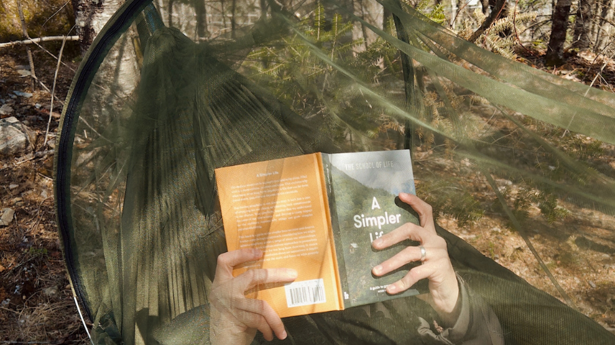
Along the camera's viewing axis, the barcode on book at [305, 293] is 736 millimetres out.
Along the camera's viewing axis, the spot at [311, 35] is 884 millimetres out.
Along the camera's viewing axis, the book at [319, 224] is 747 millimetres out.
